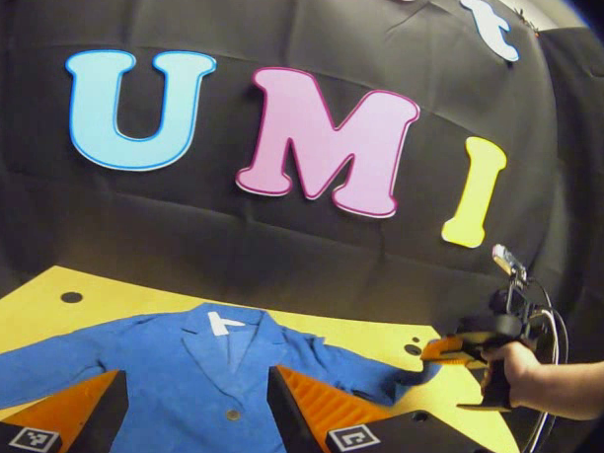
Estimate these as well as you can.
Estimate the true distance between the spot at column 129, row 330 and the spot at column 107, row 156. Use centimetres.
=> 40.5 centimetres
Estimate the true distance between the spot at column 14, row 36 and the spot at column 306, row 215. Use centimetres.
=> 86.8 centimetres
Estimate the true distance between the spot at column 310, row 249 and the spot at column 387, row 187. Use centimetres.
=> 22.4 centimetres
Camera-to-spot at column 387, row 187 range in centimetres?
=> Maybe 65.2 centimetres.
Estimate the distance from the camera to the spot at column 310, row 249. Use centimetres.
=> That's 67.9 centimetres.
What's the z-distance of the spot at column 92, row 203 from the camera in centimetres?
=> About 57.8 centimetres.
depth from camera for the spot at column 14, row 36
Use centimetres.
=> It's roughly 38.0 centimetres from the lens.
